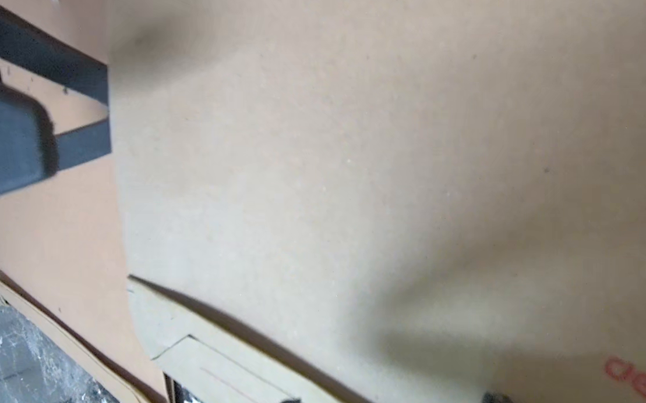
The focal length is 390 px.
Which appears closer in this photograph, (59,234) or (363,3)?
(363,3)

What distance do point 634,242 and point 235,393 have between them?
0.145m

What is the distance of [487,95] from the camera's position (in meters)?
0.076

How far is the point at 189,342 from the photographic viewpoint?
172 mm

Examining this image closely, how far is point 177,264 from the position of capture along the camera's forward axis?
166mm

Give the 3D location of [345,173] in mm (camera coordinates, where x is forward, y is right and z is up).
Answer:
(103, 7, 7)

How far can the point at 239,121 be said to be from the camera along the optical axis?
12.3 centimetres

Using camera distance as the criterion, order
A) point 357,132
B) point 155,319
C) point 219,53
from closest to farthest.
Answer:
point 357,132 → point 219,53 → point 155,319

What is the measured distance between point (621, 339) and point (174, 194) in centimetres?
14.4

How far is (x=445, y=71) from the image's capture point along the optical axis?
3.18 inches

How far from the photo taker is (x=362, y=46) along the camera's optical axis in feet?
0.303

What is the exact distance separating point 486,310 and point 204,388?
13.2cm

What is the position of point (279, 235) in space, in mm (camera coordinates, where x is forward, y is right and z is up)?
(124, -12, -10)

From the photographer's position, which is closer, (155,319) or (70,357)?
(155,319)

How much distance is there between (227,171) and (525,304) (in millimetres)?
95

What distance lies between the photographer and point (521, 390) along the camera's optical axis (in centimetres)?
8.4

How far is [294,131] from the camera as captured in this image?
111 millimetres

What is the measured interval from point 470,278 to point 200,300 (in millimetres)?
111

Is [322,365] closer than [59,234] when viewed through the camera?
Yes

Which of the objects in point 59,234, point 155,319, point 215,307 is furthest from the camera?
point 59,234

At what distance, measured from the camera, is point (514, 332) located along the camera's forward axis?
0.271 ft

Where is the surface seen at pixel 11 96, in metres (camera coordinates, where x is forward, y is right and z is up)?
(0.095, -0.063, 0.021)

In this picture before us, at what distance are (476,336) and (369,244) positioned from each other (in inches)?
1.35
